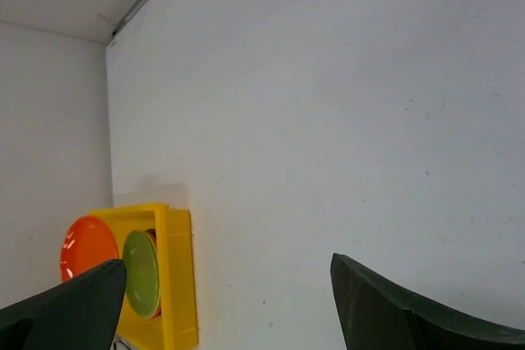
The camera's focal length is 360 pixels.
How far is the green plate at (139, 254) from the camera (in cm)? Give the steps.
Actual span ≈ 14.9 cm
Edges: (137, 230), (145, 317)
Span in pixels = √((145 - 137)² + (317 - 230)²) = 87 px
Depth = focal length · actual span / span in pixels = 360 · 14.9 / 87 = 61.7 cm
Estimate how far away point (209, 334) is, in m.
0.54
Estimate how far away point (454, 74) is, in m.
0.25
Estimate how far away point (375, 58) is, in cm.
30.0
